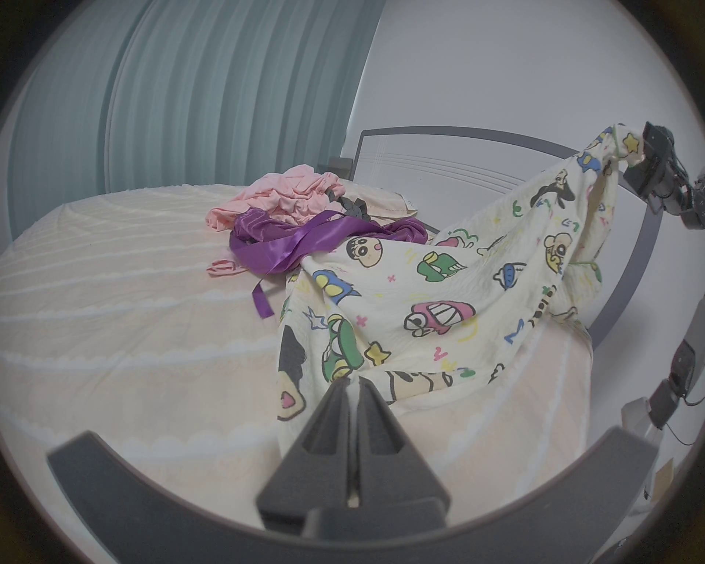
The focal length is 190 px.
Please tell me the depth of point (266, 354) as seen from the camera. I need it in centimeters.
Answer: 15.2 centimeters
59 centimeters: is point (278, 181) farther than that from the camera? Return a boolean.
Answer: False
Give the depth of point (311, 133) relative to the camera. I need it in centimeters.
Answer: 120.7 centimeters
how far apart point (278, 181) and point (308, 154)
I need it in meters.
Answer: 1.204 meters
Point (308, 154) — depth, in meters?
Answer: 1.309 meters
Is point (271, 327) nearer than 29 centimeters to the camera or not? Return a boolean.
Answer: True
